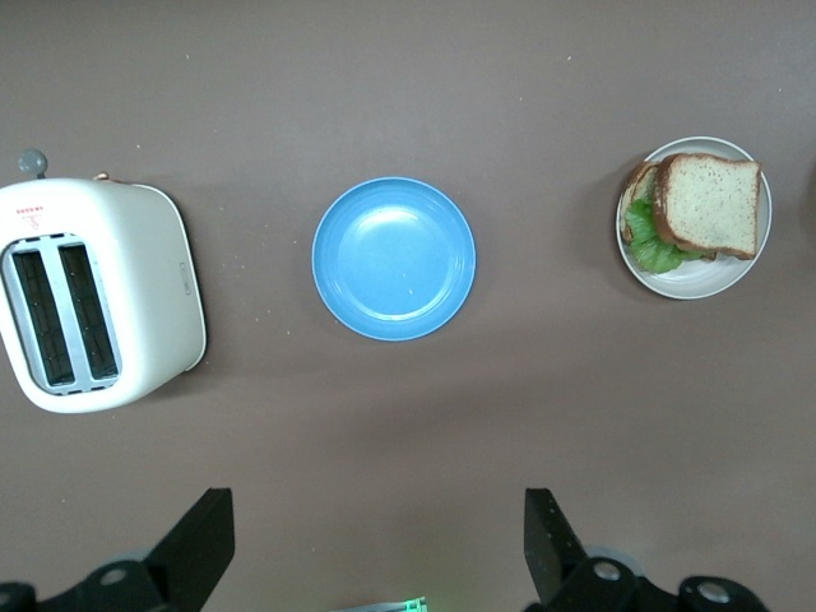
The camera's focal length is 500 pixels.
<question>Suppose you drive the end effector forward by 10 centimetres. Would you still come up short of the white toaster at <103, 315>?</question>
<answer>Yes.</answer>
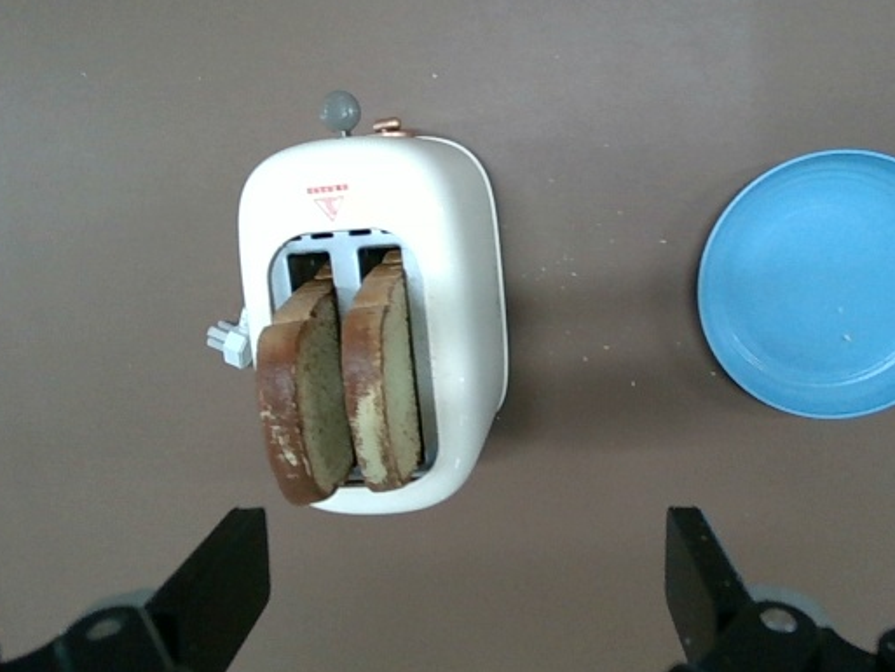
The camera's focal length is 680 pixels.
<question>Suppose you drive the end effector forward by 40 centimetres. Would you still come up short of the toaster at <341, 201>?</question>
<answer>No.</answer>
